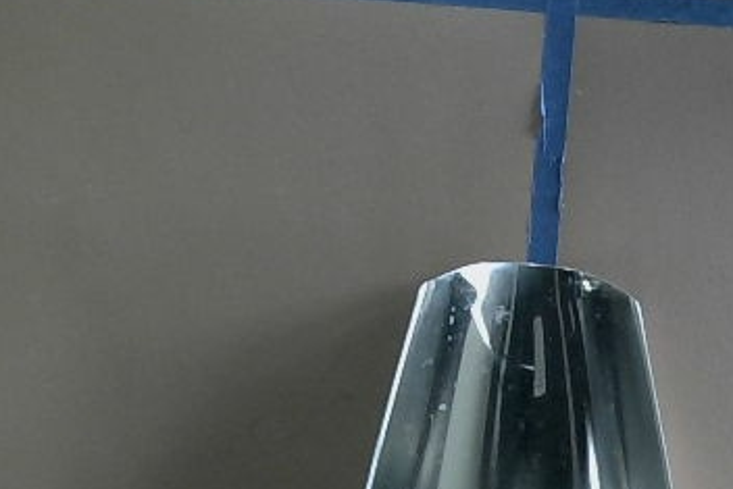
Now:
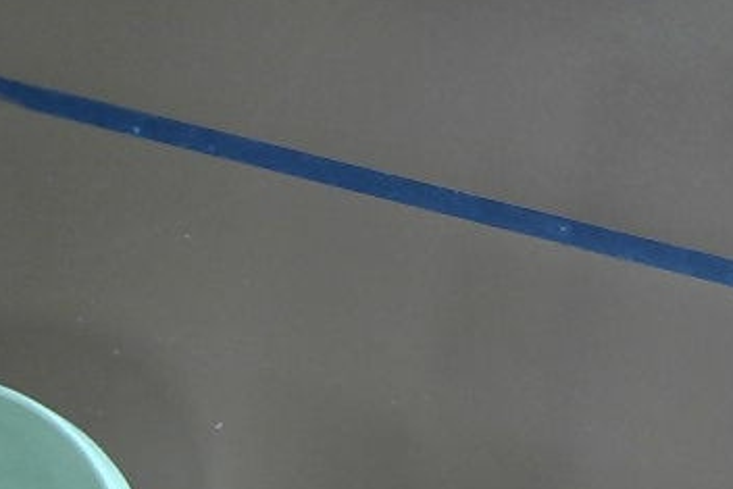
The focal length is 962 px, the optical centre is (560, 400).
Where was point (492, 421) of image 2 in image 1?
[170, 200]
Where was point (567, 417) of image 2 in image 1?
[252, 180]
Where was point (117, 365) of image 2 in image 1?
out of view
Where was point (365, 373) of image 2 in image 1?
[18, 172]
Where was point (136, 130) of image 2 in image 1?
out of view
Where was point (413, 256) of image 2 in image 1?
[44, 31]
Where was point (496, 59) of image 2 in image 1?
out of view
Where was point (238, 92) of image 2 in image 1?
out of view
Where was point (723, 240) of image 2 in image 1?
out of view
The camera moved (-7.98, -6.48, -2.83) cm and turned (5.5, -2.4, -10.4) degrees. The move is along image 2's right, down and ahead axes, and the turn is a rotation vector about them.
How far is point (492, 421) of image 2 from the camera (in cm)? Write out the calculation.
Match in image 1: (170, 200)
Lens distortion: small
Corrected for the turn = (170, 200) rotated by (-5.5, 2.4, 10.4) degrees = (255, 236)
Disparity in x = 255 - 492 = -237 px
Pixels from centre = 255 - 560 = -305 px
Depth = (focal length * move right - pixels from centre * move ahead) / disparity = (962 * (-7.98) - (-305) * (-2.83)) / (-237) = (-7676.76 - 863.15) / (-237) = -8539.91 / (-237) = 36.0 cm
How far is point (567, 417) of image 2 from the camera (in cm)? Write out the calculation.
Match in image 1: (252, 180)
Lens distortion: small
Corrected for the turn = (252, 180) rotated by (-5.5, 2.4, 10.4) degrees = (336, 230)
Disparity in x = 336 - 567 = -231 px
Pixels from centre = 336 - 560 = -224 px
Depth = (focal length * move right - pixels from centre * move ahead) / disparity = (962 * (-7.98) - (-224) * (-2.83)) / (-231) = (-7676.76 - 633.92) / (-231) = -8310.68 / (-231) = 36.0 cm
